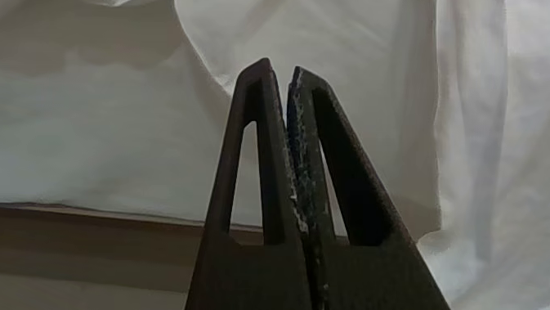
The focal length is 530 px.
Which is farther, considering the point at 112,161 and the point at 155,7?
the point at 112,161

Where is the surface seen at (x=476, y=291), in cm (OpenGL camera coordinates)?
(10.4, -7.0, -28.0)

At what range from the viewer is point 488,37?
0.22 meters

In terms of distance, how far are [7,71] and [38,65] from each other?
0.092 ft

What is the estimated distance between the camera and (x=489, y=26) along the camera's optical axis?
0.716ft

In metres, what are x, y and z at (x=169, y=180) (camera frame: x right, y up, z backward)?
(-0.084, -0.019, -0.414)

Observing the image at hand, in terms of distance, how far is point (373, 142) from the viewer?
319 mm

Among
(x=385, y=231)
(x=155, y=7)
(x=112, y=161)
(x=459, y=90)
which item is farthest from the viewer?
(x=112, y=161)

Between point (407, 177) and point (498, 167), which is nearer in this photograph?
point (498, 167)

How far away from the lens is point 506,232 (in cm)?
26.0

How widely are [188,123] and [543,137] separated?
0.23 meters

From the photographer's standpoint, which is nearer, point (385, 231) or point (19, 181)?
point (385, 231)

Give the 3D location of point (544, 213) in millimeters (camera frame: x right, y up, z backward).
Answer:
(133, -28, -265)

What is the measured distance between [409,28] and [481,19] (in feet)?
0.20

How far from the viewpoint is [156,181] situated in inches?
16.34

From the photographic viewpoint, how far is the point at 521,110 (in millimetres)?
223

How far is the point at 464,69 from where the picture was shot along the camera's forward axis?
8.64 inches

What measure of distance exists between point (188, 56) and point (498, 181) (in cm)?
19.9

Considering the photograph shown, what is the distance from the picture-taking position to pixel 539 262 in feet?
0.94

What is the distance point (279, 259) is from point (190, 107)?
0.961 feet

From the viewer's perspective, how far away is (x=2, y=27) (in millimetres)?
341

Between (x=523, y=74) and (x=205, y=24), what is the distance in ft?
0.53

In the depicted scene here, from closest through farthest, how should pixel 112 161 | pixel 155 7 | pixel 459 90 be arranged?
pixel 459 90 < pixel 155 7 < pixel 112 161
